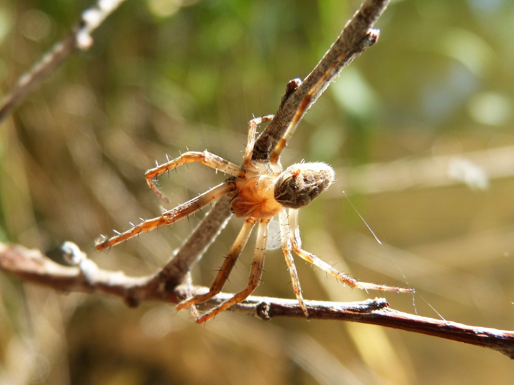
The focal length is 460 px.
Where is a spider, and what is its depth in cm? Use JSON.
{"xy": [253, 206], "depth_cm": 3.6}
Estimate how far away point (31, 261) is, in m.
0.039
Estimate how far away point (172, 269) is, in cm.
3.2
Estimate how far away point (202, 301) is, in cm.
3.2
